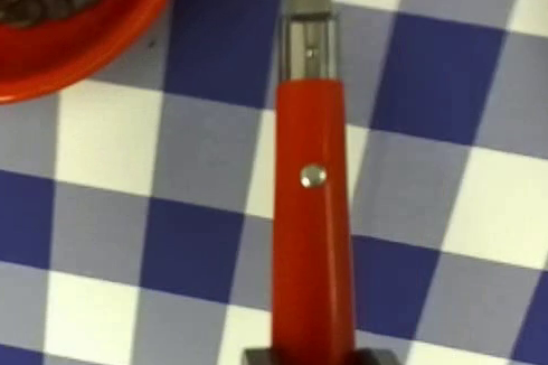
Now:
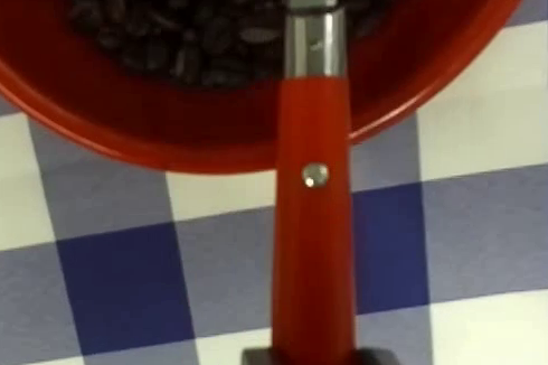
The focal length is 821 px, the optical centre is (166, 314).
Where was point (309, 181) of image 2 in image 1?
moved
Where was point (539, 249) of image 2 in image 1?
[363, 88]
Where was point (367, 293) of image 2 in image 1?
[212, 80]
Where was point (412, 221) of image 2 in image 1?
[265, 25]
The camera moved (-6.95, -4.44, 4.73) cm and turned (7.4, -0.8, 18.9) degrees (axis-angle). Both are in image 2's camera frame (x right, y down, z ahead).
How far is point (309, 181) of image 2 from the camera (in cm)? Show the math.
Match in image 1: it moved, so can't triangulate
Estimated depth ~ 16.1 cm
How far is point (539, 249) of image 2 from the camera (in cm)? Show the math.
Match in image 1: (363, 88)
Lens distortion: small
With the camera's turn undone = (363, 88) rotated by (-7.4, 0.8, -18.9) degrees = (304, 145)
Parallax in x = 304 - 539 = -235 px
Pixels from centre = 304 - 166 = 138 px
Depth = (focal length * move right - pixels from centre * move ahead) / parallax = (821 * (-6.95) - 138 * 4.73) / (-235) = (-5705.95 - 652.74) / (-235) = -6358.69 / (-235) = 27.1 cm
